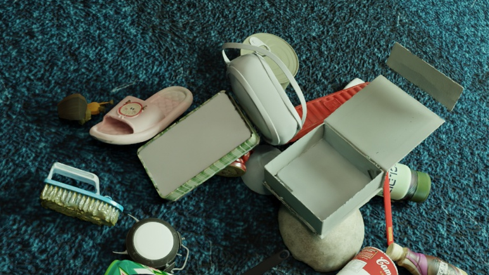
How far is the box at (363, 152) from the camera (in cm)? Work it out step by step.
Opposite edges: (288, 211), (438, 71)
True span parallel to the image plane ≈ 38.6 cm
Apparent span = √((438 - 288)² + (211 - 71)²) = 205 px
Focal length ≈ 580 px
Distance = focal length × true span / apparent span = 580 × 38.6 / 205 = 109.2 cm
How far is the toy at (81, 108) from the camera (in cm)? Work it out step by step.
Opposite edges: (58, 114), (113, 103)
True span parallel to the image plane ≈ 10.4 cm
Apparent span = √((113 - 58)² + (114 - 103)²) = 56 px
Distance = focal length × true span / apparent span = 580 × 10.4 / 56 = 107.7 cm
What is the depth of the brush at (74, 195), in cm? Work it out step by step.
Opposite edges: (44, 181), (123, 207)
True span parallel to the image plane ≈ 14.1 cm
Apparent span = √((123 - 44)² + (207 - 181)²) = 83 px
Distance = focal length × true span / apparent span = 580 × 14.1 / 83 = 98.5 cm
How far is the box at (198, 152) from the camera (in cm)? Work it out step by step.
Opposite edges: (150, 179), (244, 114)
True span parallel to the image plane ≈ 20.5 cm
Apparent span = √((244 - 150)² + (179 - 114)²) = 114 px
Distance = focal length × true span / apparent span = 580 × 20.5 / 114 = 104.3 cm
